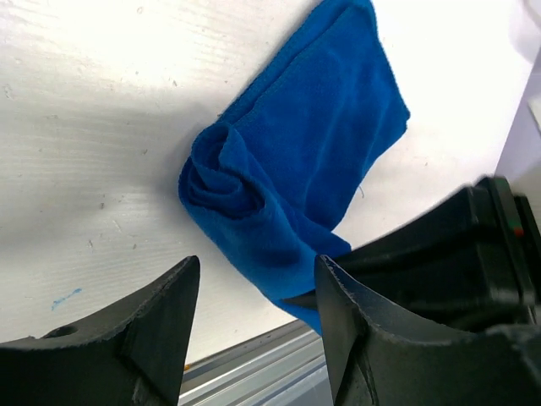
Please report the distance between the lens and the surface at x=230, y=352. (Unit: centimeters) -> 27.8 cm
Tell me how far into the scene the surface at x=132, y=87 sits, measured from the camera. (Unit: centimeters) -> 16.3 cm
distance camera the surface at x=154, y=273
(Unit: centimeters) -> 20.5 cm
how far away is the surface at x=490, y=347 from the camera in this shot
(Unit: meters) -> 0.037 m
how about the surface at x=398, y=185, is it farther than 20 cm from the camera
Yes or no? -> yes
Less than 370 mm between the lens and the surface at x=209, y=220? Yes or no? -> yes
